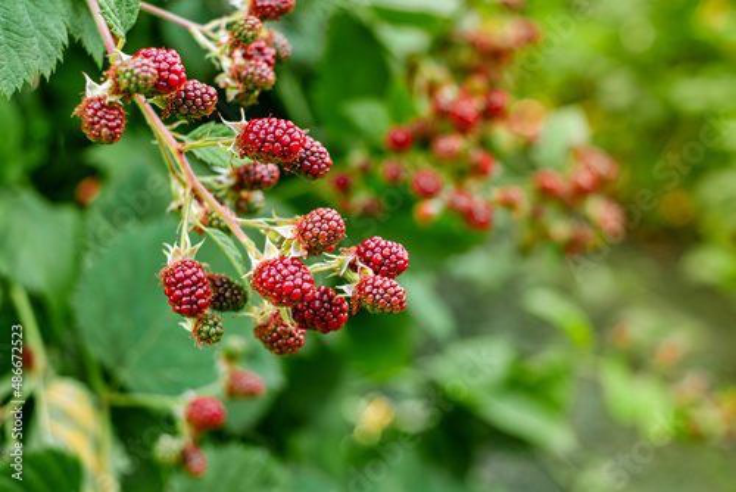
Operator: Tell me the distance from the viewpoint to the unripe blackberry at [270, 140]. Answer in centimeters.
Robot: 24.9
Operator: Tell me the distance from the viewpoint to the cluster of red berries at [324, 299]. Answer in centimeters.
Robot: 25.3
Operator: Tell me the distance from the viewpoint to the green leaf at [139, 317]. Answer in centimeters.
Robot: 38.1
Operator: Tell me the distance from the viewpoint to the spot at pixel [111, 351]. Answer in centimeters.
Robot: 37.9
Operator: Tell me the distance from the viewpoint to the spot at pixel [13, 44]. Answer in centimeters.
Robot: 26.4
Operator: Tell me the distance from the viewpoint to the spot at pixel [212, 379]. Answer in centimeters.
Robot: 36.9
